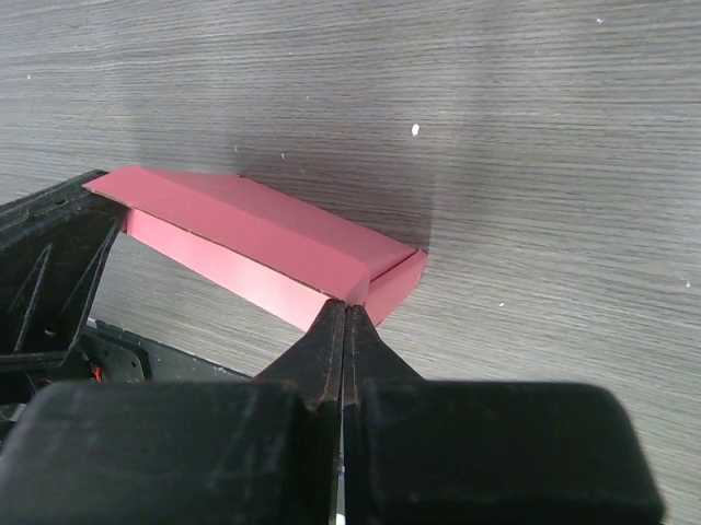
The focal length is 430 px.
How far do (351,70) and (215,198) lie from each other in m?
0.090

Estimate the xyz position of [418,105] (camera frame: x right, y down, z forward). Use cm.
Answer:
(3.1, -7.3, 19.9)

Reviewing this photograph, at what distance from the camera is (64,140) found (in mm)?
334

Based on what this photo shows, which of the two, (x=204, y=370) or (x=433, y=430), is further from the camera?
(x=204, y=370)

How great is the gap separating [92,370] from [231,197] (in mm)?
327

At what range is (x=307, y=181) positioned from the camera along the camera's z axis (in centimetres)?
24.3

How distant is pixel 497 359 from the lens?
0.228 meters

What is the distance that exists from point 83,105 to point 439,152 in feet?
0.873

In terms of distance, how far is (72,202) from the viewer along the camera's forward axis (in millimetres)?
175

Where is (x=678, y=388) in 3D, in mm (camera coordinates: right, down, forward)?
(147, 57, 191)

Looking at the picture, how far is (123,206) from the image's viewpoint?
0.617 ft

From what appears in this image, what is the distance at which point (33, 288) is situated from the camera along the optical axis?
0.577ft

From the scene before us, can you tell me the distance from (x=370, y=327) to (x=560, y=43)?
0.450ft

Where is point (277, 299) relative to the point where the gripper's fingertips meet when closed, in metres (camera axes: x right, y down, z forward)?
(-0.028, -0.003, 0.026)

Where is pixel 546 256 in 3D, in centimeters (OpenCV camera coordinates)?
(8.9, -0.3, 19.7)

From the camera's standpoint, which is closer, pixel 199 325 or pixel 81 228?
pixel 81 228

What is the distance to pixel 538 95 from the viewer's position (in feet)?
0.576

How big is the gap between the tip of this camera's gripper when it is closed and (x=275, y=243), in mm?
49

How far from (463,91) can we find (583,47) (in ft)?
0.155

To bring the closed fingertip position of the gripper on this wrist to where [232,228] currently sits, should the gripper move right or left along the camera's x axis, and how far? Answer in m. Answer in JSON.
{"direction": "left", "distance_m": 0.049}

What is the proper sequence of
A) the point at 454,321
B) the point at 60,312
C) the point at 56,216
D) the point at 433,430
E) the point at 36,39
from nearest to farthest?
the point at 433,430, the point at 56,216, the point at 60,312, the point at 454,321, the point at 36,39

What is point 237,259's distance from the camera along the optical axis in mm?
176

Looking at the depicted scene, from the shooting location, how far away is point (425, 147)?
0.205m

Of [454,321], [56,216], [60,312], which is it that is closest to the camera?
[56,216]

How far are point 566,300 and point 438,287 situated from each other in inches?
2.44

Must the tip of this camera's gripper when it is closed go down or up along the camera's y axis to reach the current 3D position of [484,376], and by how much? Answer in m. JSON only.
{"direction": "down", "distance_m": 0.045}

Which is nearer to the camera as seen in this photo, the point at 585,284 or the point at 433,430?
the point at 433,430
